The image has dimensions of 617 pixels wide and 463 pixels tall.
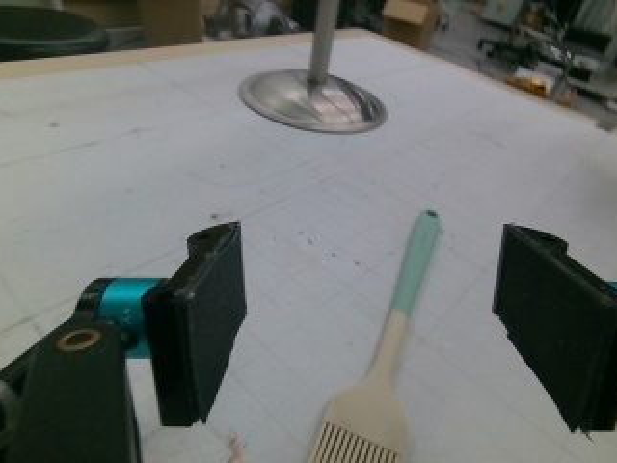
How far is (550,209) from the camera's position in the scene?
326mm

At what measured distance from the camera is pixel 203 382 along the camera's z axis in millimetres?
76

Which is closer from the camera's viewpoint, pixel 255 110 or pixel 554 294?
pixel 554 294

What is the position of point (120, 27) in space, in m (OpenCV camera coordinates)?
(-0.991, -1.076, 2.252)

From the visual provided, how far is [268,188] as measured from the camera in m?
0.289

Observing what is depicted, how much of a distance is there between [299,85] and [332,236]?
0.219 meters

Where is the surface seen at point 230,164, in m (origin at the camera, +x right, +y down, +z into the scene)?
(-0.056, -0.048, 0.305)

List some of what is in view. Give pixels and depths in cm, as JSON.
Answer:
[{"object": "brush", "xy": [394, 355], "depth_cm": 19.4}]

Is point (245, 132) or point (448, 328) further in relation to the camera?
point (245, 132)

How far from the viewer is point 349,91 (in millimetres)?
438

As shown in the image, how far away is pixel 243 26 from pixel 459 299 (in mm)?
2495

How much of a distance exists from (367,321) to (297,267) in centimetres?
4.9

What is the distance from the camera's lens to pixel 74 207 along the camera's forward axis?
0.245m

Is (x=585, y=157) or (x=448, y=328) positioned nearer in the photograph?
(x=448, y=328)

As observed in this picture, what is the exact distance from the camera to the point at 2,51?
37.55 inches

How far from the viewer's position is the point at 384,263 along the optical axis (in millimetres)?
246

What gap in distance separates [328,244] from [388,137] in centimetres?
17.0

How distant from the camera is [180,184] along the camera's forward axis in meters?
0.278
